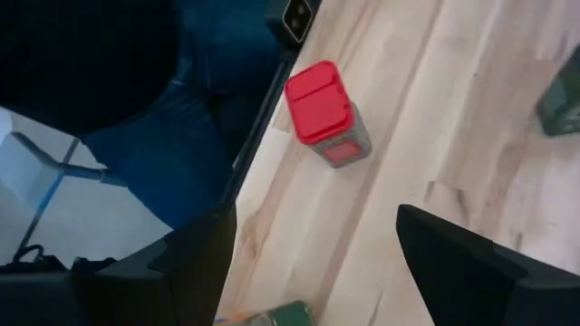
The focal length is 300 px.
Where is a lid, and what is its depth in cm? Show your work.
Pixel: (317, 98)
Edges: (291, 113), (344, 92)
Size in pixels = sqrt((344 - 291)^2 + (113 - 92)^2) = 57 px
Physical size: about 4.6 cm
Depth = focal length * physical size / size in pixels = 300 * 4.6 / 57 = 24.2 cm
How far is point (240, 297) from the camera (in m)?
0.30
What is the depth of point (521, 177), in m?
0.23
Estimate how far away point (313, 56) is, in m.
0.34
